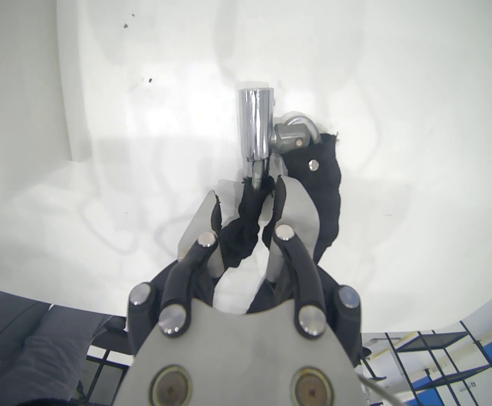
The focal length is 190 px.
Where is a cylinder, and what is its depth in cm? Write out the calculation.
Location: (255, 102)
Opposite edges: (255, 88), (258, 160)
Size in pixels = sqrt((258 - 255)^2 + (160 - 88)^2) = 72 px
Actual size ≈ 3.6 cm
Depth = focal length * actual size / size in pixels = 190 * 3.6 / 72 = 9.5 cm
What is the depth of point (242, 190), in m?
0.133
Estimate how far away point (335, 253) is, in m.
0.175
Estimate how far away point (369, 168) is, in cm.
12.5
